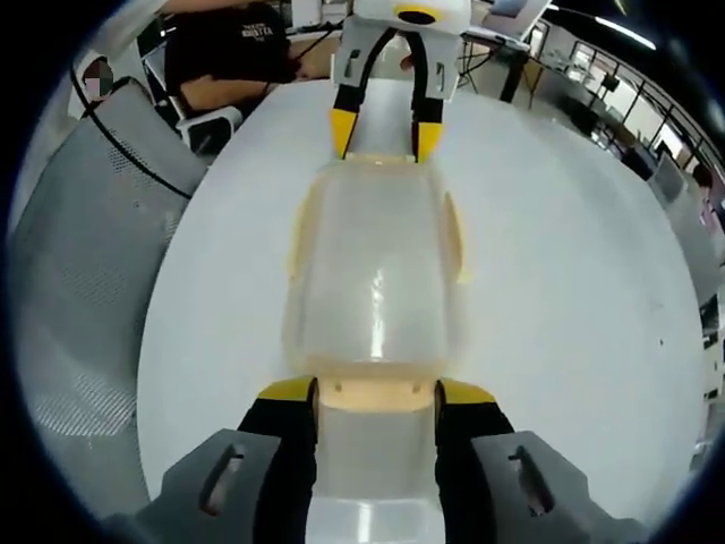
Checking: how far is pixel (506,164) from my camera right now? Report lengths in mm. Approximately 221 mm.
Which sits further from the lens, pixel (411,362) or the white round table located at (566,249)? The white round table located at (566,249).
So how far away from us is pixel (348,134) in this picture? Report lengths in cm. Approximately 16.9 cm.
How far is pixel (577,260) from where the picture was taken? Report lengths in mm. Approximately 168 mm.
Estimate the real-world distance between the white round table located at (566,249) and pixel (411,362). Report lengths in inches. Approximately 7.3 in.
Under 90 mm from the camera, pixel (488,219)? No.
